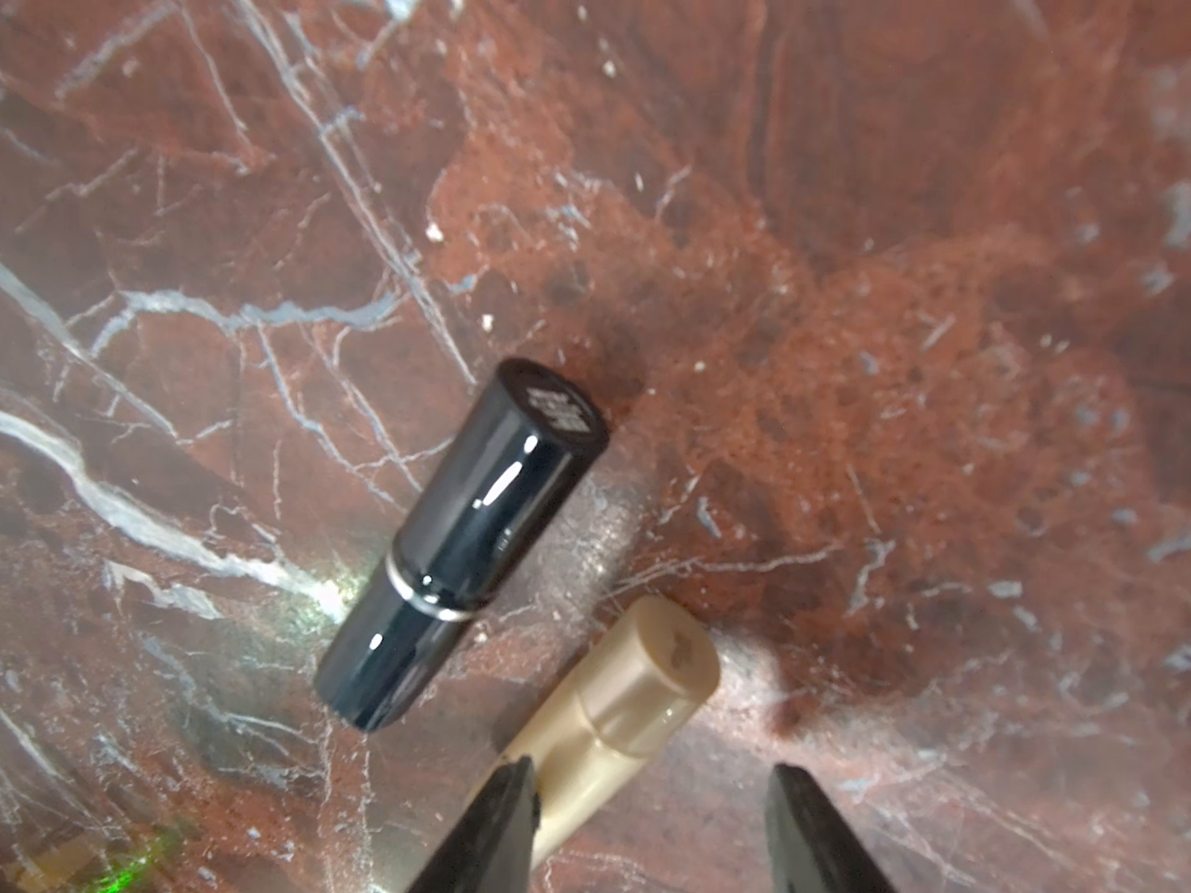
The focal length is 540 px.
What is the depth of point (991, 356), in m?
0.076
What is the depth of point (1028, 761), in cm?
9.4
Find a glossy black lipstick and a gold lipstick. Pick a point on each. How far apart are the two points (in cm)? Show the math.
Glossy black lipstick: at (463, 546), depth ≈ 8.3 cm
Gold lipstick: at (628, 703), depth ≈ 9.3 cm
Offset in the image plane ≈ 3.6 cm
Depth offset = 9.3 − 8.3 = 1.0 cm
Distance = √(offset in the image plane² + depth offset²) = √(3.6² + 1.0²) = 3.7 cm
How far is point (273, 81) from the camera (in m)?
0.088
